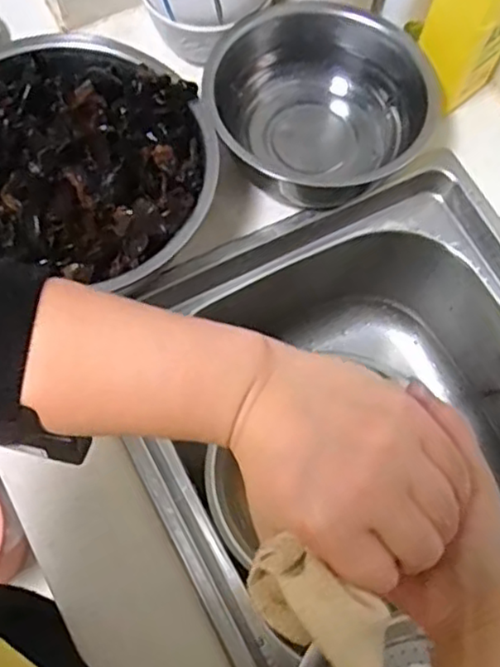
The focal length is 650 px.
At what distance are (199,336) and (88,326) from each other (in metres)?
0.045

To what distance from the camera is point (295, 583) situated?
240mm

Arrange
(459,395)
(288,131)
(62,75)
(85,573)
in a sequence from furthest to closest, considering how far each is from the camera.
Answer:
(459,395) > (288,131) > (62,75) > (85,573)

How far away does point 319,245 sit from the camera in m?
0.625

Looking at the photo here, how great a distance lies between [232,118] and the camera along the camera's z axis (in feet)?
2.078

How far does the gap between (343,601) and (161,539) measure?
29.8 cm

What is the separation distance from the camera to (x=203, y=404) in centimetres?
27.0

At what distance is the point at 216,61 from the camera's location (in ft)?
1.962

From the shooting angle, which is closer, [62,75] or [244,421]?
[244,421]

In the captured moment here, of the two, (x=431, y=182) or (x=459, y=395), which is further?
(x=459, y=395)

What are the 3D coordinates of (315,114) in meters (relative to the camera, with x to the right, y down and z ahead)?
(0.063, -0.207, 0.641)

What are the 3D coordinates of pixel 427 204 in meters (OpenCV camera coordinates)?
(0.172, -0.124, 0.644)

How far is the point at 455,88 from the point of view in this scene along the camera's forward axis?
2.063ft

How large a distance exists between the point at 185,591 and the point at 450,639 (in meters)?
0.264

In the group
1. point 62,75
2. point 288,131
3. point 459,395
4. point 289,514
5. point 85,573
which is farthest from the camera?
point 459,395

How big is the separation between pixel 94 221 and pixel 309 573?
344 millimetres

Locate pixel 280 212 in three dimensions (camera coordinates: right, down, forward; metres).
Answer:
(0.028, -0.111, 0.615)

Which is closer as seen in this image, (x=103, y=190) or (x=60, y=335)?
(x=60, y=335)

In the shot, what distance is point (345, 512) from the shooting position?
0.240 metres

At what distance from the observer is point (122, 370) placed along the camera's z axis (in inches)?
10.19

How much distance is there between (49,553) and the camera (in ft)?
1.612

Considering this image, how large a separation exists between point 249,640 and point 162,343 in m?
0.329

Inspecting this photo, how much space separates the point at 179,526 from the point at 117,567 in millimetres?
58
